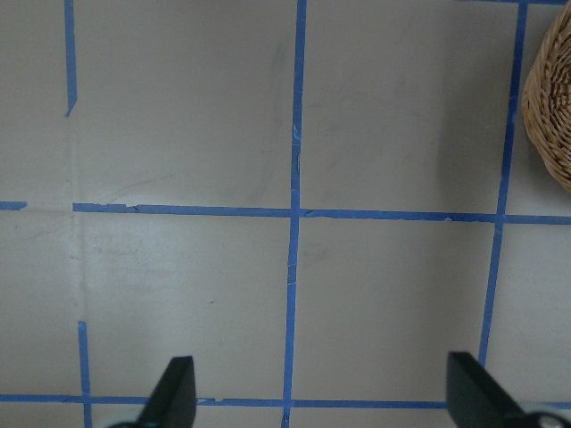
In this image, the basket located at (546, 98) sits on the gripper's right.
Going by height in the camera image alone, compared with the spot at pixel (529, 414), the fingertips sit higher.
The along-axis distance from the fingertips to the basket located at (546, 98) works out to 239 mm.
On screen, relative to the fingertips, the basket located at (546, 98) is higher.
